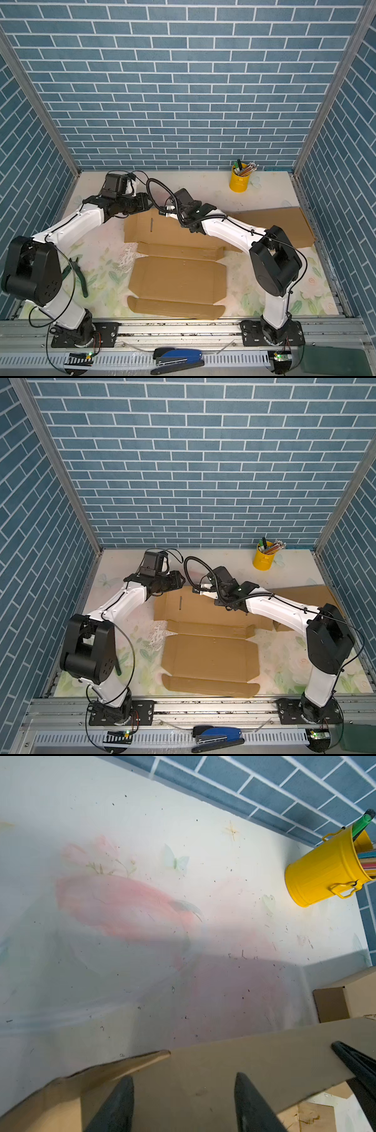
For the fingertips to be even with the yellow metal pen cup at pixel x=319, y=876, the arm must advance 34.1 cm.
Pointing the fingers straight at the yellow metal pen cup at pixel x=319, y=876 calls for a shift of 25.4 cm to the right and 4.5 cm up.
